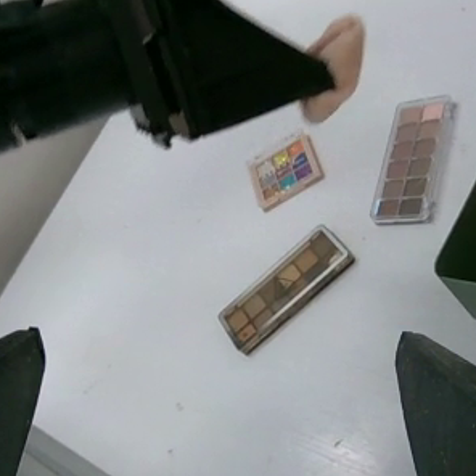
The maximum extent of the eyeshadow palette located at (x=320, y=258) is roughly 12.9 centimetres.
The distance between the lens and the square multicolour palette located at (x=288, y=169) is 64.2 centimetres.
The true width of the square multicolour palette located at (x=288, y=169) is 7.1 centimetres.
